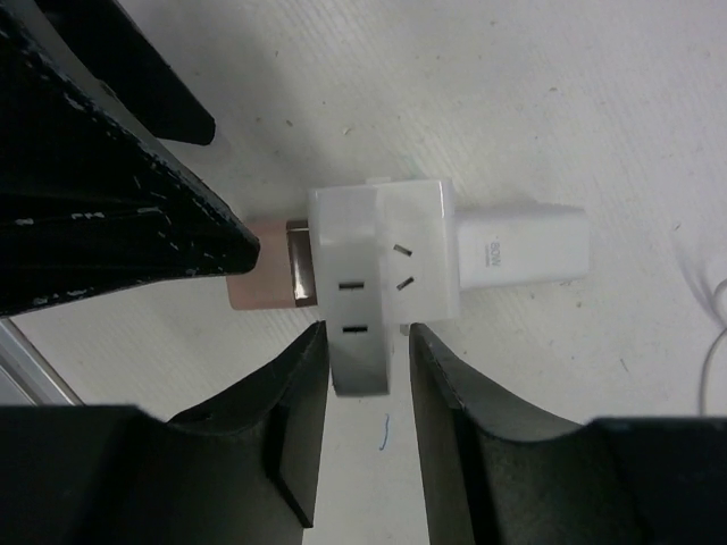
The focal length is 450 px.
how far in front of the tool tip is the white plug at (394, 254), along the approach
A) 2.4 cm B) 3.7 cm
B
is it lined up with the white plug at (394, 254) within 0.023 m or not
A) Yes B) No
A
